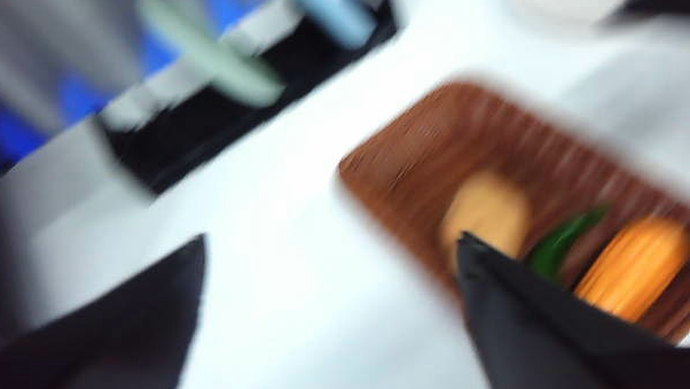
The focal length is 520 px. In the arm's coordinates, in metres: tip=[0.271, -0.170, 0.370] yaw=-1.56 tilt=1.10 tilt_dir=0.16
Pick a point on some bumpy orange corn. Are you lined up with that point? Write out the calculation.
Bumpy orange corn: pixel (635, 266)
Where the gripper would land if it went straight down: below the picture
Error right in the picture ≈ 0.149 m
Error up in the picture ≈ 0.117 m
Picture right, in the arm's axes = (cos(yaw), sin(yaw)) = (cos(-1.56), sin(-1.56)) = (0.011, -1.000)
Picture up, in the arm's axes = (-sin(yaw), cos(yaw)) = (1.000, 0.011)
Move = error right · picture right + error up · picture up = 0.149 · (0.011, -1.000) + 0.117 · (1.000, 0.011) = (0.119, -0.148) m
Target = tip + move = (0.271, -0.170) + (0.119, -0.148) = (0.390, -0.318) m
Distance to move = √(0.119² + (-0.148)²) = 0.190 m
Lined up (within 0.02 m)? 0.190 ≥ 0.02, so no
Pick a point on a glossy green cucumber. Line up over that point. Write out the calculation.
Glossy green cucumber: pixel (564, 239)
Where the gripper would land if it went straight down: below the picture
Error right in the picture ≈ 0.113 m
Error up in the picture ≈ 0.161 m
Picture right, in the arm's axes = (cos(yaw), sin(yaw)) = (cos(-1.56), sin(-1.56)) = (0.011, -1.000)
Picture up, in the arm's axes = (-sin(yaw), cos(yaw)) = (1.000, 0.011)
Move = error right · picture right + error up · picture up = 0.113 · (0.011, -1.000) + 0.161 · (1.000, 0.011) = (0.162, -0.111) m
Target = tip + move = (0.271, -0.170) + (0.162, -0.111) = (0.433, -0.281) m
Distance to move = √(0.162² + (-0.111)²) = 0.196 m
Lined up before the move (within 0.02 m)? 0.196 ≥ 0.02, so no
